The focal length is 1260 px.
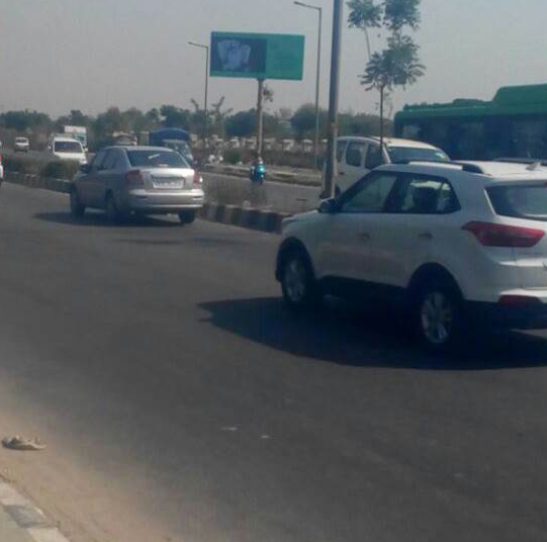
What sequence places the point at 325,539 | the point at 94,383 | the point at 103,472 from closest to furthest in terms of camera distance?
the point at 325,539 → the point at 103,472 → the point at 94,383

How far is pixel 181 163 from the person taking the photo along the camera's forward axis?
2573 cm

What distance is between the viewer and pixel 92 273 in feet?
54.8

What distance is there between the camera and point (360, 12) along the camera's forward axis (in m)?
36.1

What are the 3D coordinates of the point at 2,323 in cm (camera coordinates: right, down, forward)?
(-273, 53, 1263)

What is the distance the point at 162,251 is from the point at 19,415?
11.3 meters

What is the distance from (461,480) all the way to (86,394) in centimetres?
329

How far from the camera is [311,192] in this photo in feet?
133

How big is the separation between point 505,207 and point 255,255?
938cm

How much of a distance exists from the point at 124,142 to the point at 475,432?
57.6m

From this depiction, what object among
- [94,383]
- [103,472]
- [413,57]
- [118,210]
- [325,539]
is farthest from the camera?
[413,57]

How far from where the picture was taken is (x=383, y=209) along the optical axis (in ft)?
38.8

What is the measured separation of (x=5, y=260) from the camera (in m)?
18.1

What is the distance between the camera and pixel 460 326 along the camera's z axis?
10564 millimetres

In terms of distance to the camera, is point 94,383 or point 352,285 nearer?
point 94,383

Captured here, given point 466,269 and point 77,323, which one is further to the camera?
point 77,323

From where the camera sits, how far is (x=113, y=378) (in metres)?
9.98

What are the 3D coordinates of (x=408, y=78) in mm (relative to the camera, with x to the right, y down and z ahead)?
(3752, -5336, 34963)

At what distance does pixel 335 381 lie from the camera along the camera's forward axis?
9.84 m

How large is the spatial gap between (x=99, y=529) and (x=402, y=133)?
86.8ft

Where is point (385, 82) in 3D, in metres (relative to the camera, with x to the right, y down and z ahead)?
(2.62, -4.41, 29.48)

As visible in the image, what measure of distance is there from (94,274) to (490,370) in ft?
24.7

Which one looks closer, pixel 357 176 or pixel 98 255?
pixel 98 255
